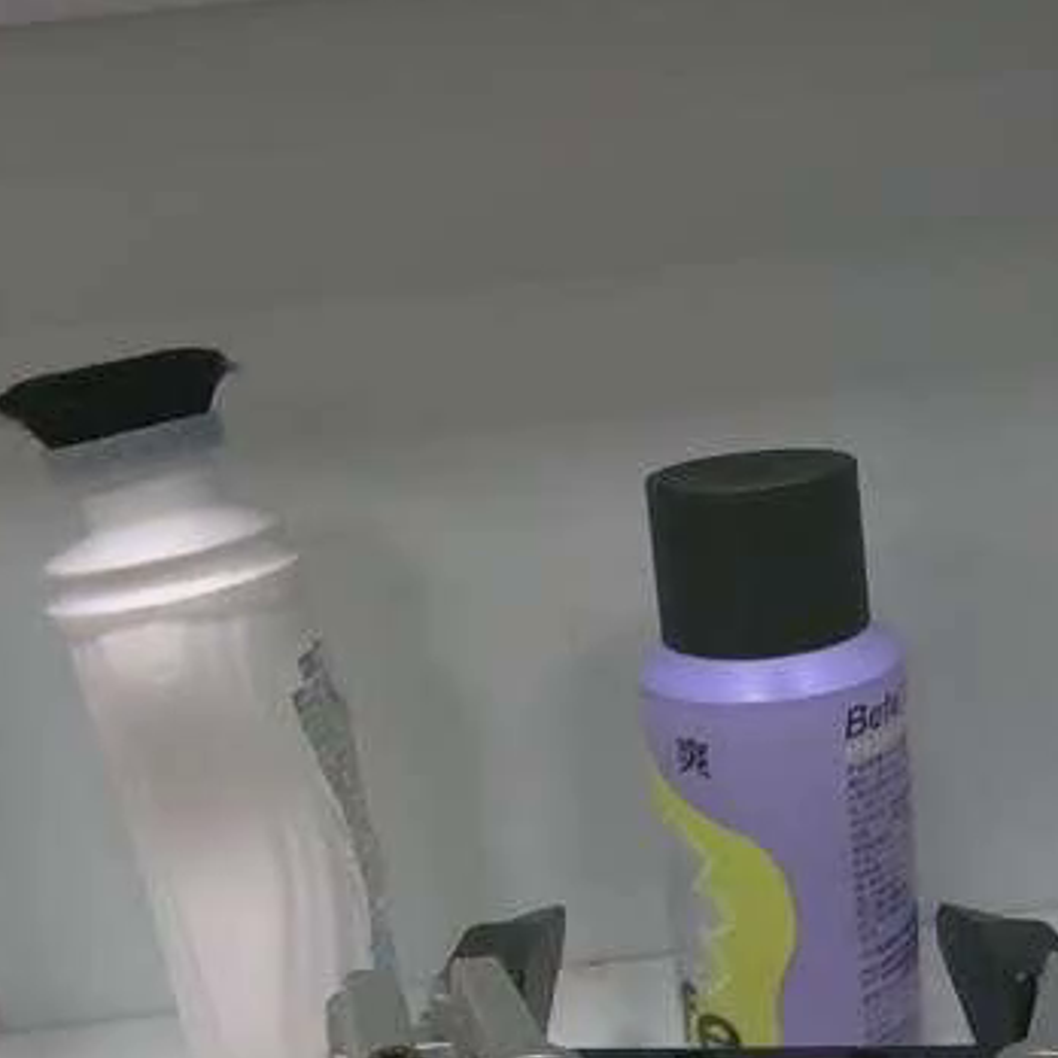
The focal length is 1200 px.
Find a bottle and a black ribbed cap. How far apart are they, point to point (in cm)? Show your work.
Bottle: pixel (770, 685), depth: about 17.8 cm
Black ribbed cap: pixel (758, 530), depth: about 17.5 cm
Offset across the image: about 2.3 cm
Depth offset = 17.8 - 17.5 = 0.3 cm
Distance = sqrt(offset across the image^2 + depth offset^2) = sqrt(2.3^2 + 0.3^2) = 2.3 cm
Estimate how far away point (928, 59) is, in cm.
22.0
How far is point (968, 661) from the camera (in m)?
0.26
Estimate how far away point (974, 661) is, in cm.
25.9
